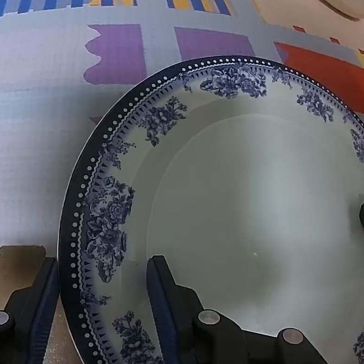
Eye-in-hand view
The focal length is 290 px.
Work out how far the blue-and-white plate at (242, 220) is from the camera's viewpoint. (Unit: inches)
5.8 inches
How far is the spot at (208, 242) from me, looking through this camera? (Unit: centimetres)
13.8 centimetres
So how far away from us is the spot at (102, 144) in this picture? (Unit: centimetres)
12.8 centimetres
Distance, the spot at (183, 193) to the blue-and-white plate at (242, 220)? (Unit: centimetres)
3.5 centimetres
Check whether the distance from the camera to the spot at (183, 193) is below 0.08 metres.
no
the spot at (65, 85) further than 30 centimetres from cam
no
